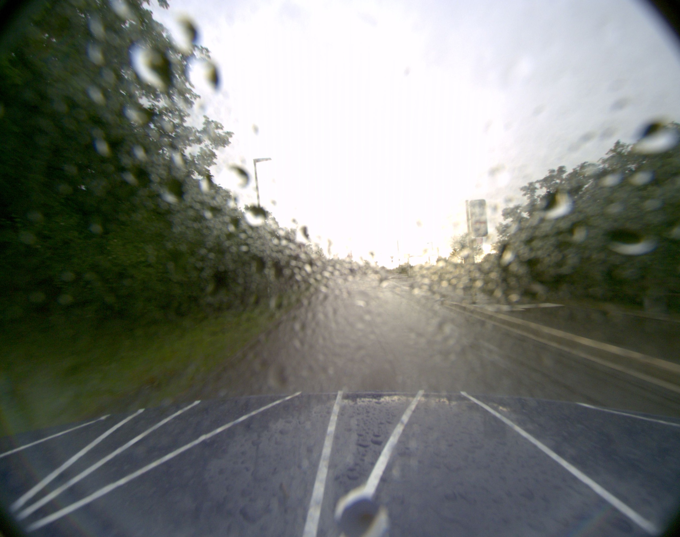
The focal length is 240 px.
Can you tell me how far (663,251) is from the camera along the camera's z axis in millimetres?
6296

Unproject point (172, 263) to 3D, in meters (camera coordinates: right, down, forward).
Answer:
(-4.39, -0.21, 6.22)

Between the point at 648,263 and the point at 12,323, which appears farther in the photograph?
the point at 648,263

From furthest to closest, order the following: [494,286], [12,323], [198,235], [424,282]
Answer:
[424,282], [494,286], [198,235], [12,323]

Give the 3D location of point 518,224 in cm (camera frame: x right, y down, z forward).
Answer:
(754, -200, 1015)

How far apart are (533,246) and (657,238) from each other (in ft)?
8.56

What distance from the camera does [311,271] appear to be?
64.9 ft

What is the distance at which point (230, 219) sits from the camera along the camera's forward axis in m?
12.2

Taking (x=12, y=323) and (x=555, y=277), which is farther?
(x=555, y=277)

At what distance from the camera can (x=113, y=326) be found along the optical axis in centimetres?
594

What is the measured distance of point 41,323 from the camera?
5.18 m

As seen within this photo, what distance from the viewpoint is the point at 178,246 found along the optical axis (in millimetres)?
6975

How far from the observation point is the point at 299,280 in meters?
17.6

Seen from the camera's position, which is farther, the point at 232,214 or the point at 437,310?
the point at 232,214

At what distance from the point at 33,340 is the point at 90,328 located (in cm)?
95

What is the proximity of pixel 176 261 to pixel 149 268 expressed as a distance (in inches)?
28.2

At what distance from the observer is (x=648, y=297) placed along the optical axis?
525 centimetres

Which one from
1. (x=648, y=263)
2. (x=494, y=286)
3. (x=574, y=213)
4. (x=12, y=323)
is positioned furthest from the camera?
(x=494, y=286)

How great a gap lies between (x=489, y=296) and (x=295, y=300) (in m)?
9.66

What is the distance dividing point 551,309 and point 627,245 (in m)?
2.68

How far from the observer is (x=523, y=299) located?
8798 millimetres

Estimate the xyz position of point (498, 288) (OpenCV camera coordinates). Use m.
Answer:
(7.94, 0.88, 12.03)

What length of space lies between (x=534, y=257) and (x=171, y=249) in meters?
11.3
